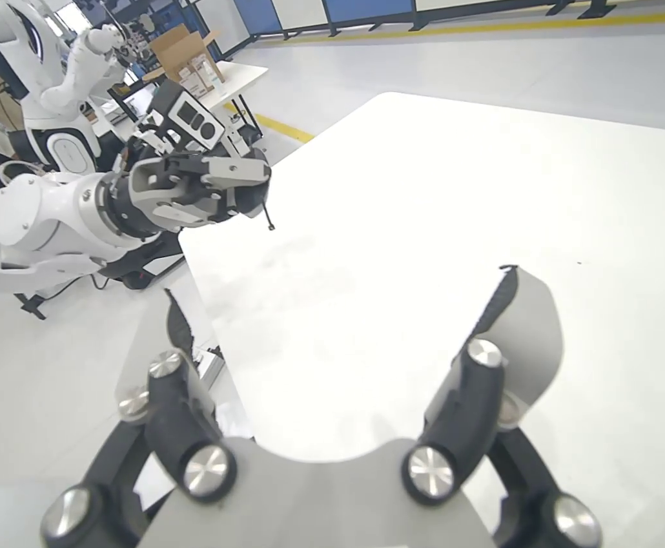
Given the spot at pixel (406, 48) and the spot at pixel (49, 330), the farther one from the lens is the spot at pixel (406, 48).
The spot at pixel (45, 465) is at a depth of four feet.
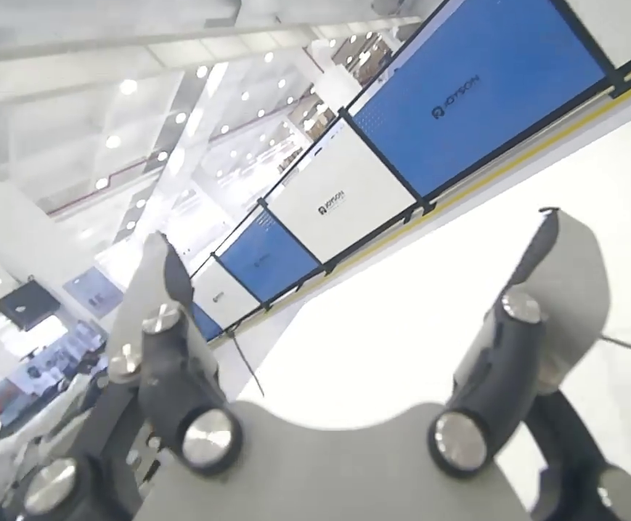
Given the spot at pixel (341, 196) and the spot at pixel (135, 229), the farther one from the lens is the spot at pixel (135, 229).
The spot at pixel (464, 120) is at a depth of seven feet.
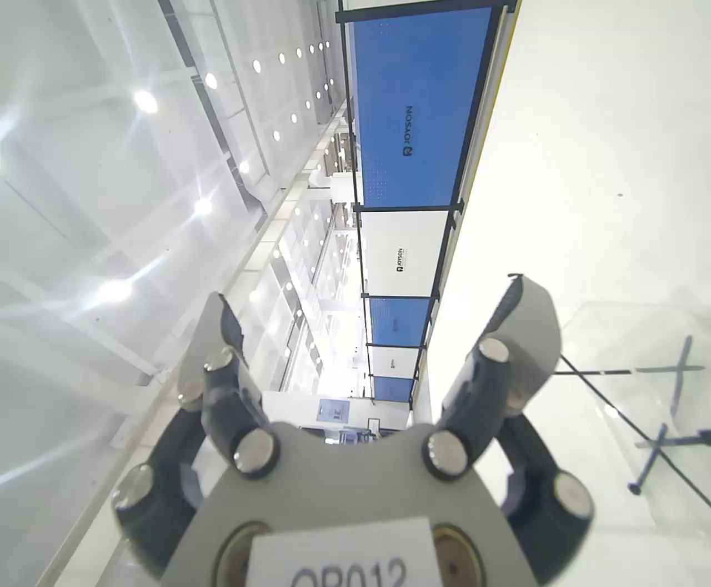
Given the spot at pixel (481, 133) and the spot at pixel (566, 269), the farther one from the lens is the spot at pixel (481, 133).
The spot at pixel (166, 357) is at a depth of eighteen feet.
